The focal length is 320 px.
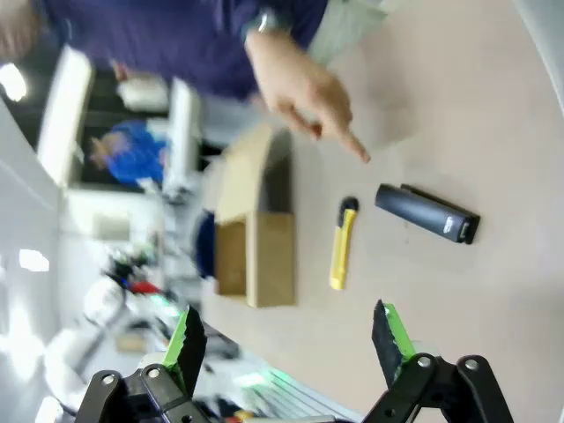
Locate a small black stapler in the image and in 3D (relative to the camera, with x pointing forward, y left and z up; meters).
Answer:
(427, 214), at (0.316, -0.154, 0.004)

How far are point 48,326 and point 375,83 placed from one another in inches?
218.79

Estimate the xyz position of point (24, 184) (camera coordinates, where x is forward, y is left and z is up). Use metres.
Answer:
(3.045, 3.203, 0.421)

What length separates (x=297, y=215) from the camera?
624 mm

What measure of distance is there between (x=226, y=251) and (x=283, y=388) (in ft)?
1.55

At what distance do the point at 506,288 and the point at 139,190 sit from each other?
630.6 cm

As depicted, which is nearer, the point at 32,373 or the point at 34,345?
the point at 32,373

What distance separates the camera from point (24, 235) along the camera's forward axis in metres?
3.14

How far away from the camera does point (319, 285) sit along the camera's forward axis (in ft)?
1.79

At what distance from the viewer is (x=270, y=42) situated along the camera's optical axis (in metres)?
0.35

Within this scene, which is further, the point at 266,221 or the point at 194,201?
the point at 194,201

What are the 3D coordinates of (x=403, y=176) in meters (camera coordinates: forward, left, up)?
(0.392, -0.156, 0.054)

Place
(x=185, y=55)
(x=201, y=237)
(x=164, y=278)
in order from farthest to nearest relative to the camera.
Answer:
(x=164, y=278) > (x=201, y=237) > (x=185, y=55)

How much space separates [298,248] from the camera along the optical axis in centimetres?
61.3

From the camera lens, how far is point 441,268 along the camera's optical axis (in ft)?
1.10

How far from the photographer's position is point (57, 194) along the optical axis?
15.724ft

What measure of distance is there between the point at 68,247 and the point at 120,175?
385.5 centimetres

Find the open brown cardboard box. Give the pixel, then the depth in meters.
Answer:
(254, 255), 0.578 meters

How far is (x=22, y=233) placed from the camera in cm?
308.6

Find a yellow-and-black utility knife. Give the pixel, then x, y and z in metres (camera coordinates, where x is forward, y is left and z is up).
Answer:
[342, 249], at (0.483, -0.091, -0.048)
